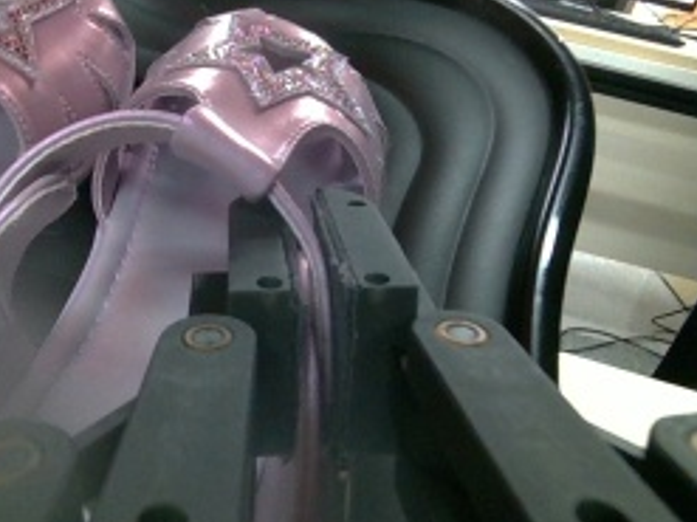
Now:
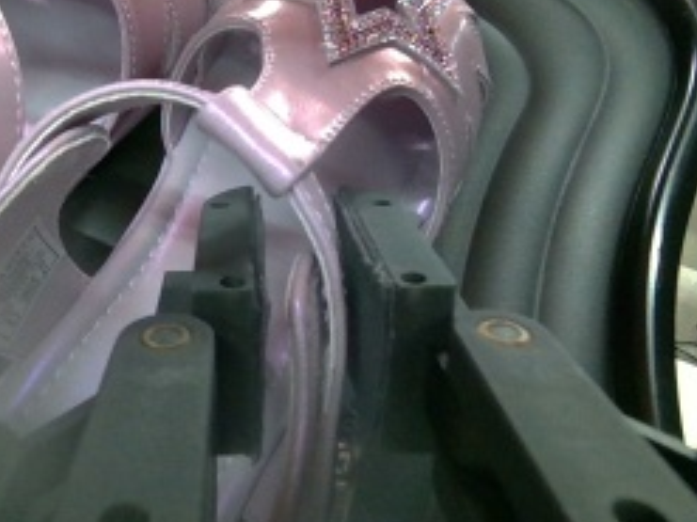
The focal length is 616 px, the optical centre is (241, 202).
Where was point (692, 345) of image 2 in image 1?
[649, 339]
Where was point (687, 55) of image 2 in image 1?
[562, 105]
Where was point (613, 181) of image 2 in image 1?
[501, 233]
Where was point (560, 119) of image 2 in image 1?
[452, 175]
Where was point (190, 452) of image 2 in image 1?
on the gripper
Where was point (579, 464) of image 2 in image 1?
on the gripper
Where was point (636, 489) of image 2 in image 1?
on the gripper
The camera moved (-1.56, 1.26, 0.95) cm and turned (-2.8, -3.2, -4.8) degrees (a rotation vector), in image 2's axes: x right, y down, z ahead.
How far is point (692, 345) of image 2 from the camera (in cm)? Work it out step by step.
Same point in image 1: (649, 339)
Lens distortion: small
Corrected for the turn = (649, 339) rotated by (2.8, 3.2, 4.8) degrees = (683, 348)
Shift in x = 683 - 692 = -9 px, too small to triangulate
Depth ≈ 142.0 cm
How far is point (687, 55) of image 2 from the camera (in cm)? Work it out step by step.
Same point in image 1: (562, 105)
Lens distortion: small
Corrected for the turn = (562, 105) rotated by (2.8, 3.2, 4.8) degrees = (619, 100)
Shift in x = 619 - 687 = -68 px
Pixels from centre = 619 - 241 = 378 px
Depth = (focal length × move right - pixels from centre × move ahead) / shift = (616 × (-1.56) - 378 × 0.95) / (-68) = (-960.96 - 359.1) / (-68) = -1320.06 / (-68) = 19.4 cm
